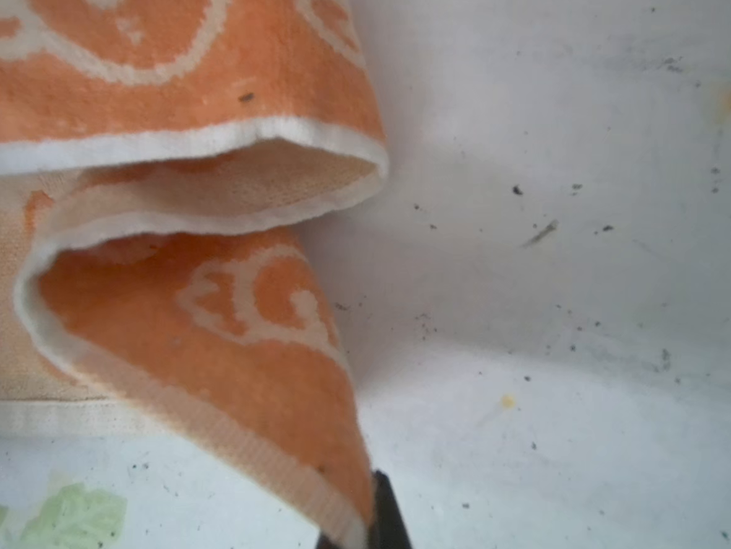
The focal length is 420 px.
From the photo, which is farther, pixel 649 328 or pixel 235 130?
pixel 649 328

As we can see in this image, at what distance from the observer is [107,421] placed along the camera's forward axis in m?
0.159

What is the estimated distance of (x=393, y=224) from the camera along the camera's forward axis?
0.437 feet

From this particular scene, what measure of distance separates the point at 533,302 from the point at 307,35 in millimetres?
95

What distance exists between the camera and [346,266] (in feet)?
0.451

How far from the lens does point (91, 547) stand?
0.169 m

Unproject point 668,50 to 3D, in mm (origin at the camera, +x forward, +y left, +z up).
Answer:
(115, -85, 59)

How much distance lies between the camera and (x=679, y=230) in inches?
4.73

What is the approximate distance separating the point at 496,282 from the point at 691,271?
0.178 ft

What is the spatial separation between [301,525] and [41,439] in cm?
10.9

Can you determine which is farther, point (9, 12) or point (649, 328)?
point (649, 328)

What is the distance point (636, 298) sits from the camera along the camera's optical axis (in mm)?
124

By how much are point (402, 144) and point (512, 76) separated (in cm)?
3.7

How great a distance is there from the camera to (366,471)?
0.282ft

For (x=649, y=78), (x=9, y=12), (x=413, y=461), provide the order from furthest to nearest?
1. (x=413, y=461)
2. (x=649, y=78)
3. (x=9, y=12)

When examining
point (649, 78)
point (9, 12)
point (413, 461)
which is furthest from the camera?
point (413, 461)

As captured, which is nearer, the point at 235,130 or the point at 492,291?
the point at 235,130

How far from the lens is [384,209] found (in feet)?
0.437

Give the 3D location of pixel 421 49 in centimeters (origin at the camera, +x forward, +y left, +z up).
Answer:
(12.5, -1.7, 6.5)

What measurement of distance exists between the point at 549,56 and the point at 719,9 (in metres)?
0.044

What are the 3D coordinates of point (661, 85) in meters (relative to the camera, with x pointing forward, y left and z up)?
(0.116, -0.084, 0.050)

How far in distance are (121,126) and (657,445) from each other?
0.549 ft

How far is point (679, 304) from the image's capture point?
0.123 meters
